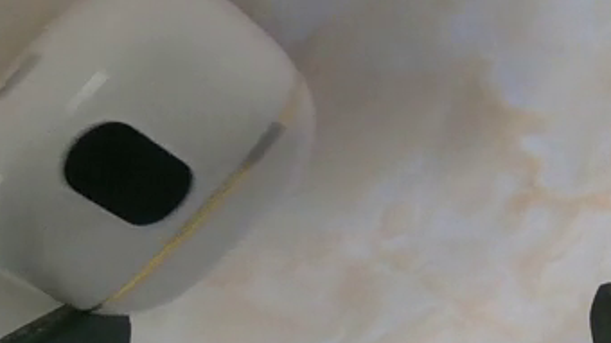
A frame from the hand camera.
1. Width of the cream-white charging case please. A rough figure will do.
Approx. 2 in.
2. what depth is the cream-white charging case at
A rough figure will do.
Approx. 4 in.
